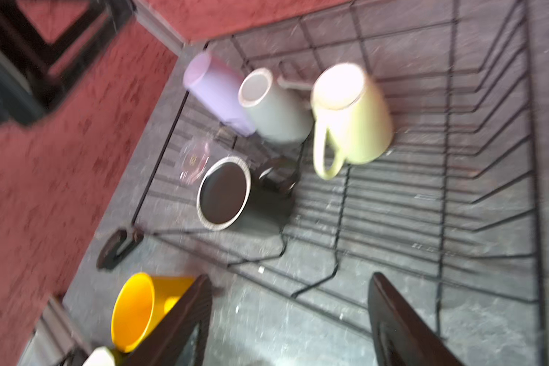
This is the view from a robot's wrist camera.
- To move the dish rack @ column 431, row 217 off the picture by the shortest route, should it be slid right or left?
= right
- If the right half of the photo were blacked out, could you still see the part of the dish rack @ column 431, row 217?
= no
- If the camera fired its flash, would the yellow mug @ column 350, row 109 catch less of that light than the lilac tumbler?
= no
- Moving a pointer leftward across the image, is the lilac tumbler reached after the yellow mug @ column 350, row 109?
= yes
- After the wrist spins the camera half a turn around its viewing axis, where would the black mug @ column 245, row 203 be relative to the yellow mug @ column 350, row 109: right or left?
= right
